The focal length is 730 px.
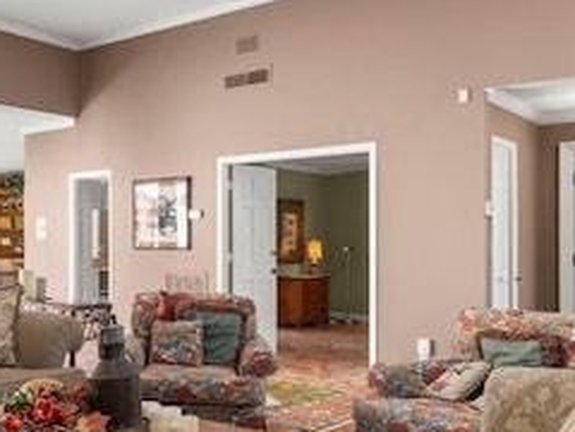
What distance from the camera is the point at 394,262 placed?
20.7 feet

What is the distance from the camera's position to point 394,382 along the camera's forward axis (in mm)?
3932

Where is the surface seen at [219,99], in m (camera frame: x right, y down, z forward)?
(-0.68, -1.10, 7.07)

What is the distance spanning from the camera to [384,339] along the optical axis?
631 cm

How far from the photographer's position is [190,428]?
8.50 ft

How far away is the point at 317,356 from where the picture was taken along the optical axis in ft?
26.3

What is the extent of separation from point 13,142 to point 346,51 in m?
5.42

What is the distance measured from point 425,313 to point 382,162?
4.11 ft

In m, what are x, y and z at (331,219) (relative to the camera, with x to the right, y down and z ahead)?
(0.60, 0.07, 12.15)

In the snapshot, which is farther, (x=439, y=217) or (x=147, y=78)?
(x=147, y=78)

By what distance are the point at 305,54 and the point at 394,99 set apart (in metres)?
0.90

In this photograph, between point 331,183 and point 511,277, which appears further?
point 331,183

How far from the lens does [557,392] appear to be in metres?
2.78

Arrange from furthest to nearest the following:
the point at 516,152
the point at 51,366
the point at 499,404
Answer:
the point at 516,152 > the point at 51,366 > the point at 499,404

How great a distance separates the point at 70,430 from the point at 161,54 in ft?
18.7

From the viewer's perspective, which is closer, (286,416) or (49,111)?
(286,416)

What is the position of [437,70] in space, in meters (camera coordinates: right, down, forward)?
(1.07, -1.10, 6.14)

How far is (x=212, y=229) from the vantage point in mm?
7061

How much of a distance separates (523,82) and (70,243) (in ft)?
16.1

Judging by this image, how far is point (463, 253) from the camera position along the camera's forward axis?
601 centimetres

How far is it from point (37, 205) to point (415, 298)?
4614 mm

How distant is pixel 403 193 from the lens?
6.28 metres

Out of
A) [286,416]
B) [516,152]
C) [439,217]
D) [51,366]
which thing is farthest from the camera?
[516,152]
